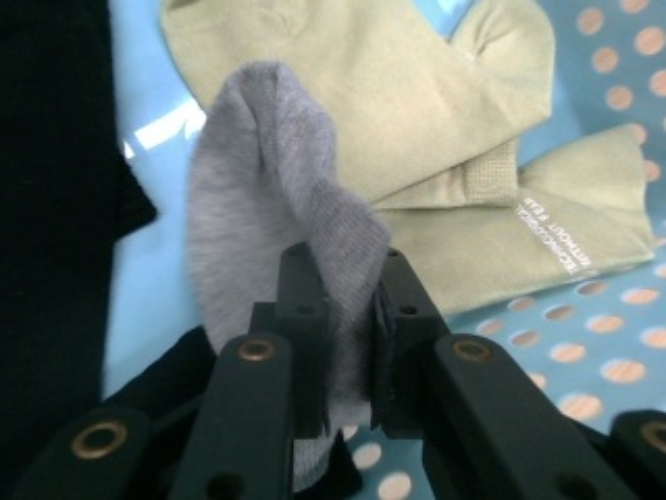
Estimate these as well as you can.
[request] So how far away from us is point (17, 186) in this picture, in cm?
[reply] 11.3 centimetres
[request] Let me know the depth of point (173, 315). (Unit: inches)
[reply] 5.5 inches
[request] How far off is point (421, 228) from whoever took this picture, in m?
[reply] 0.162 metres
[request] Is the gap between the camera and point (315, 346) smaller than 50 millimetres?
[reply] no
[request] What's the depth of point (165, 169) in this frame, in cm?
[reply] 13.7 centimetres
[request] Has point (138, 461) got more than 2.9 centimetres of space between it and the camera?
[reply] yes
